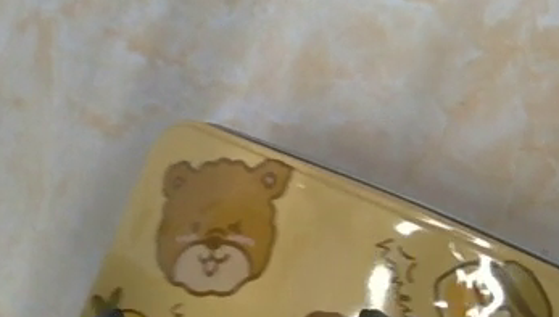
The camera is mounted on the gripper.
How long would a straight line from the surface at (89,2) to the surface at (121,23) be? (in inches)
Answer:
1.7 inches
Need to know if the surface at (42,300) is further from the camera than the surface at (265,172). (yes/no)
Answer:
yes
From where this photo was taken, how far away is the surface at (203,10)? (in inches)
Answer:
14.8 inches
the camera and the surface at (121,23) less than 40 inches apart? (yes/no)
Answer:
yes
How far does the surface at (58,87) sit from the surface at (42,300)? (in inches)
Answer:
5.4 inches
